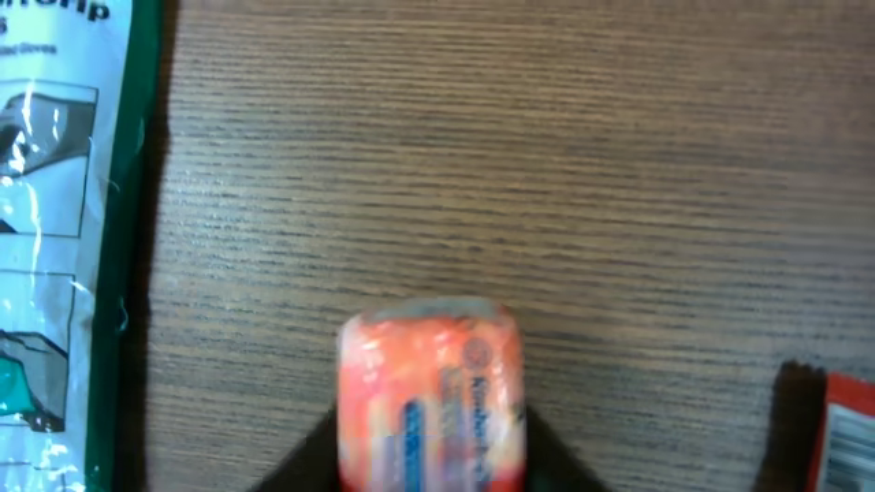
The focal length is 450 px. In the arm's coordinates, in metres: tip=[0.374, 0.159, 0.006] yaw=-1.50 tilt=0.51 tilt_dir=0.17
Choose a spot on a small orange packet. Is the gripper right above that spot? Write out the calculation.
Small orange packet: pixel (431, 390)
Where the gripper would land: (432, 407)
Gap right in the image ≈ 0.002 m
Gap up in the image ≈ 0.012 m
Image right, in the arm's axes = (cos(yaw), sin(yaw)) = (cos(-1.50), sin(-1.50)) = (0.071, -0.997)
Image up, in the arm's axes = (-sin(yaw), cos(yaw)) = (0.997, 0.071)
Move = gap right * image right + gap up * image up = 0.002 * (0.071, -0.997) + 0.012 * (0.997, 0.071) = (0.012, -0.001) m
Goal = tip + move = (0.374, 0.159) + (0.012, -0.001) = (0.386, 0.158) m
Distance to move = sqrt(0.012^2 + (-0.001)^2) = 0.012 m
Lined up (within 0.02 m)? 0.012 < 0.02, so yes
